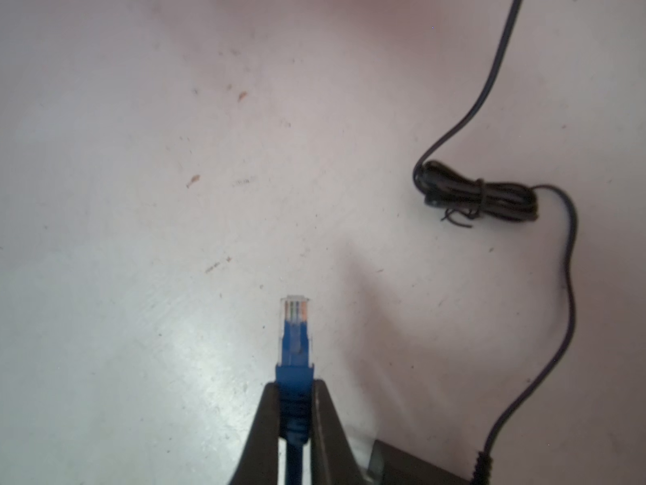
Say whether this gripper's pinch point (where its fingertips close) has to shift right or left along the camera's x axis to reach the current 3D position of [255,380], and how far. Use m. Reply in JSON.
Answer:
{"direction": "left", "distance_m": 0.025}

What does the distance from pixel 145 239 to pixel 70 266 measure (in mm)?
56

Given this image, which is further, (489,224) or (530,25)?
(530,25)

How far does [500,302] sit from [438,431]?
6.8cm

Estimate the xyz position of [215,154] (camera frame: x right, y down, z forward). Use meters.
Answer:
(-0.072, -0.055, 0.173)

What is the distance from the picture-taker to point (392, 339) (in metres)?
0.149

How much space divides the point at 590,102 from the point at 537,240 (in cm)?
8.3

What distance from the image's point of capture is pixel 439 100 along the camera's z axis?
175mm

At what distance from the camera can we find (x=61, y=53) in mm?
196

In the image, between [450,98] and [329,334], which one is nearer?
[329,334]

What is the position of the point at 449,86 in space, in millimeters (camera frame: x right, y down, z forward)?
(76, -90, 177)

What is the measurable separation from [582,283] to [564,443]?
0.233 feet

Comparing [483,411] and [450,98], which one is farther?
[450,98]

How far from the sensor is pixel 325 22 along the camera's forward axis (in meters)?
0.190

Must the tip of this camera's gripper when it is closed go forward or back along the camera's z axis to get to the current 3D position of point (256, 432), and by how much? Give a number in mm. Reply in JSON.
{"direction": "back", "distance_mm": 25}

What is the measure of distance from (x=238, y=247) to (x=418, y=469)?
0.139 metres

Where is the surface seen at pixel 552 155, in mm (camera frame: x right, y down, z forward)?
(125, -45, 166)

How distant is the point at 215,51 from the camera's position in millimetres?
189

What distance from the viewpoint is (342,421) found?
5.58 inches

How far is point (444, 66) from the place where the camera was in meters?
0.180

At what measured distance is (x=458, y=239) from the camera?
158mm

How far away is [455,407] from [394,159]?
12.7 centimetres

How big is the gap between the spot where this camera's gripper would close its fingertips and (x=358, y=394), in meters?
0.063

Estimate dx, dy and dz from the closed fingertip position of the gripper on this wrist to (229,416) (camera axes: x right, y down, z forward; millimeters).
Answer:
(-39, 38, 49)

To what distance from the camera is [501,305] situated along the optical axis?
151 mm
